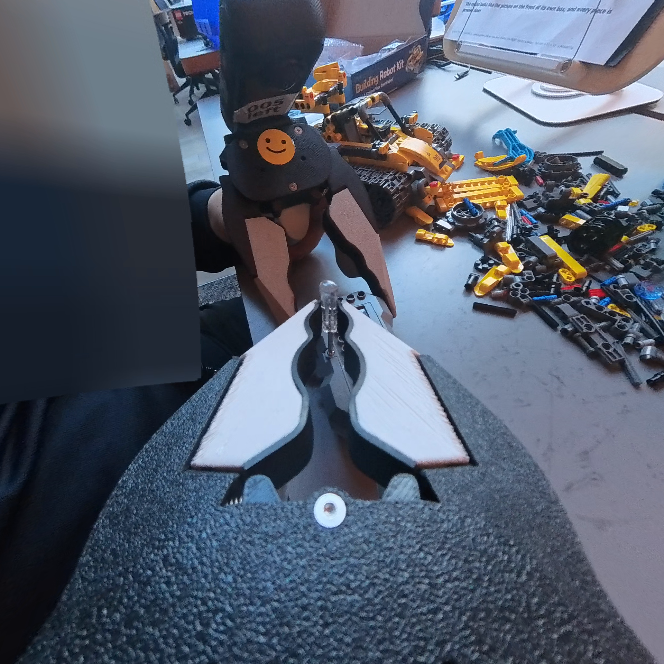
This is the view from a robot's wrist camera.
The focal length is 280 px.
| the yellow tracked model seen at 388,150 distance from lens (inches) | 11.3 |
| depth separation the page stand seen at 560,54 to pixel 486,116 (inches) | 4.5 |
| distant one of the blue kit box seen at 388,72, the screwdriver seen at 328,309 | blue kit box |
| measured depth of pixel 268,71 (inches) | 5.3 |
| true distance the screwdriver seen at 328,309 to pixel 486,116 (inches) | 20.8 |
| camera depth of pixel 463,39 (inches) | 17.2 |
